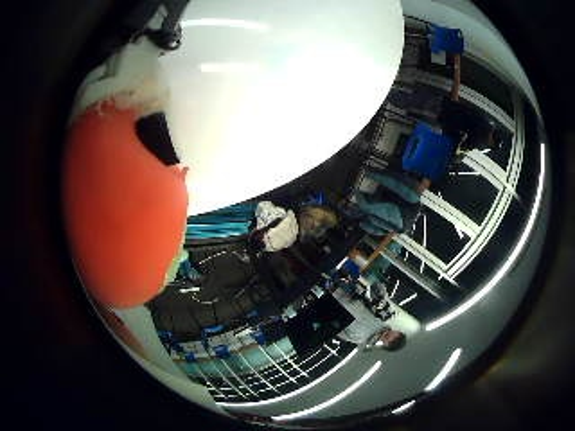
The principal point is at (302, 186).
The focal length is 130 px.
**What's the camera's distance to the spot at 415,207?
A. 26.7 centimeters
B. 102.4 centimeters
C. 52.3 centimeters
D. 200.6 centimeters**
B. 102.4 centimeters

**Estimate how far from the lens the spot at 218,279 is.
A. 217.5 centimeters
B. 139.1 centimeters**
B. 139.1 centimeters

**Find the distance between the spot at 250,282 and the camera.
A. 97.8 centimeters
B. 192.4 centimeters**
B. 192.4 centimeters

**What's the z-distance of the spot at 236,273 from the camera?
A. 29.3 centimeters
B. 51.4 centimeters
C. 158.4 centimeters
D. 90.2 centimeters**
C. 158.4 centimeters

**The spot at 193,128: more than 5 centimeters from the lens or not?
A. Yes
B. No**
A. Yes

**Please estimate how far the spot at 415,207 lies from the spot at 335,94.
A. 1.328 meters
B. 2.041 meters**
A. 1.328 meters

